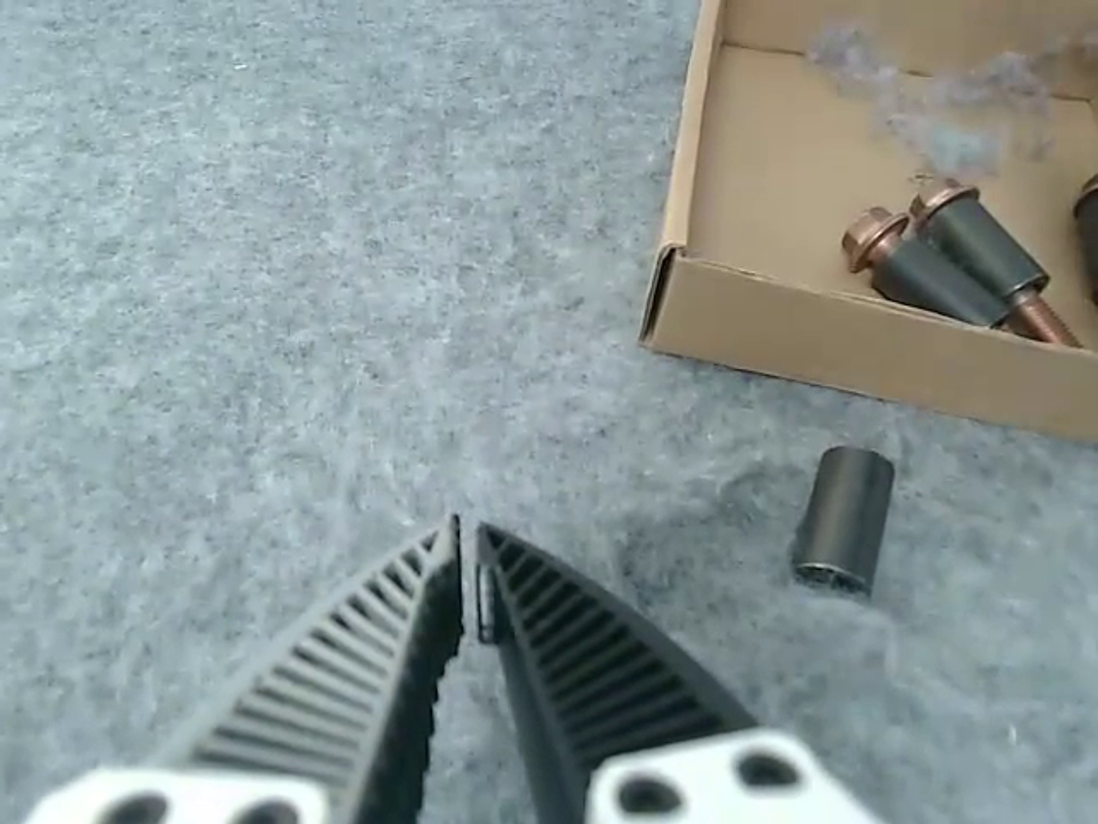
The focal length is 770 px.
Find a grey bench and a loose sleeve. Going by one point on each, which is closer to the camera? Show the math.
Grey bench: at (259, 258), depth: about 22.5 cm
Loose sleeve: at (841, 521), depth: about 17.5 cm
Depths: 17.5 < 22.5
Closer: loose sleeve
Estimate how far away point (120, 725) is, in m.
0.163
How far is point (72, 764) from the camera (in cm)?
15.9
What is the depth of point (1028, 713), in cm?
17.2
